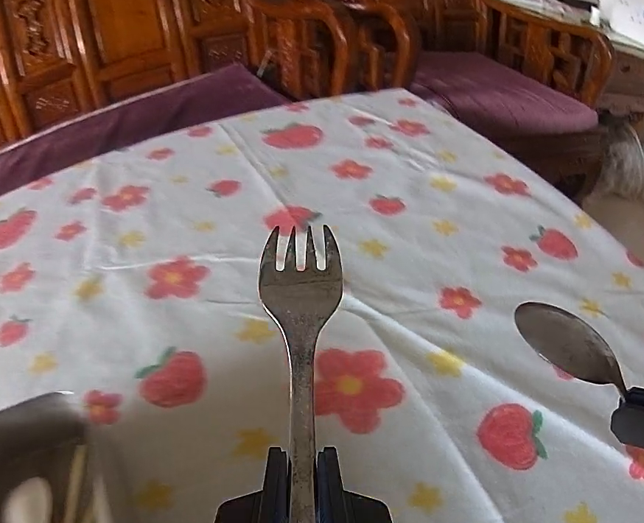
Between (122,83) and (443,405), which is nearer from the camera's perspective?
(443,405)

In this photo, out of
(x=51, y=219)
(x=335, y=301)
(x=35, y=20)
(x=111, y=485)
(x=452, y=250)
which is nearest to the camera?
(x=335, y=301)

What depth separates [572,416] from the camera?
275 mm

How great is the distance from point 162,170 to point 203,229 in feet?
0.496

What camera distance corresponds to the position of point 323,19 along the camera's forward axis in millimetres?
744

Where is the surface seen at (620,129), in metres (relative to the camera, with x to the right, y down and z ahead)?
(1.100, -0.550, 1.385)

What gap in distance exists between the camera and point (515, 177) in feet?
1.702

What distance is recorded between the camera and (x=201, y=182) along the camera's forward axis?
50.2 centimetres

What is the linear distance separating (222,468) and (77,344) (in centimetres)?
16.8

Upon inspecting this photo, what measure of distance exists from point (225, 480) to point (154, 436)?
0.060 meters

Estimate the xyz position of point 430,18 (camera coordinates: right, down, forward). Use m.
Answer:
(0.354, -0.816, 1.312)

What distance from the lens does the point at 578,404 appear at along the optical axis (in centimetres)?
28.3

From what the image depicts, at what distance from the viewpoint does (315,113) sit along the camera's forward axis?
64.5 centimetres

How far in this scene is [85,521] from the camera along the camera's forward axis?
0.216 meters

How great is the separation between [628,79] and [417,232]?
1.387 meters

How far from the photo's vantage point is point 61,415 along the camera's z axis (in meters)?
0.237

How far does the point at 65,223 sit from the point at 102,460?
33.9 centimetres

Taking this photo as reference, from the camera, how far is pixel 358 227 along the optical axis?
0.430 meters

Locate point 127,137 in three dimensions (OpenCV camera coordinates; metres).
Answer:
(-0.400, -0.277, 0.874)

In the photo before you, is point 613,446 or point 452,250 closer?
point 613,446

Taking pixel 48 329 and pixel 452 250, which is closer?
pixel 48 329

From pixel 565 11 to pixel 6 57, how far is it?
1795 millimetres

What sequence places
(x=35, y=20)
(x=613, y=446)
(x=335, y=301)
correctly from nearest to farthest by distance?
(x=335, y=301), (x=613, y=446), (x=35, y=20)
